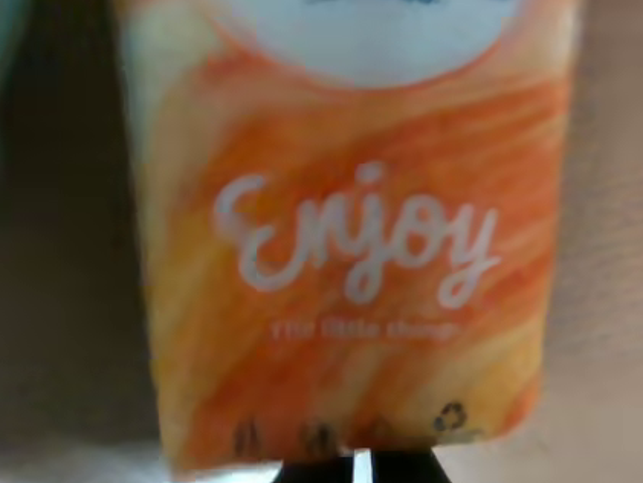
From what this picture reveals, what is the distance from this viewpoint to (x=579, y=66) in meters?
0.09

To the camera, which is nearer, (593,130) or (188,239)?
(188,239)

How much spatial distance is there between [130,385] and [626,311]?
10.2cm

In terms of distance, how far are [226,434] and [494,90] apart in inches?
2.06

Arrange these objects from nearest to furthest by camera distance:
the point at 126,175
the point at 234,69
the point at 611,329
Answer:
1. the point at 234,69
2. the point at 126,175
3. the point at 611,329

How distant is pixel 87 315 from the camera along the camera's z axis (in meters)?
0.08

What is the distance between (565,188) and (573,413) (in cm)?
5.3

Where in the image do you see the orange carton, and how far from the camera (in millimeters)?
(347, 197), 56 millimeters

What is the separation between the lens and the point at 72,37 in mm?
72

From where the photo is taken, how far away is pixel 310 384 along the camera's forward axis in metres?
0.06

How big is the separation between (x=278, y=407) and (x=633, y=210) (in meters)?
0.08

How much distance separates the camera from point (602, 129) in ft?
0.30

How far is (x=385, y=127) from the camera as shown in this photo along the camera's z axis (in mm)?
53

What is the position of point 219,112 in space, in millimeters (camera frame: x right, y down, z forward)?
(-11, -13, 53)

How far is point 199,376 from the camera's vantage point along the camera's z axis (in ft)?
0.20

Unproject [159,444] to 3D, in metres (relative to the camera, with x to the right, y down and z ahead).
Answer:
(-0.029, 0.037, 0.092)

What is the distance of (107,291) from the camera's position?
3.24 inches

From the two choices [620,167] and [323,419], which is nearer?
[323,419]
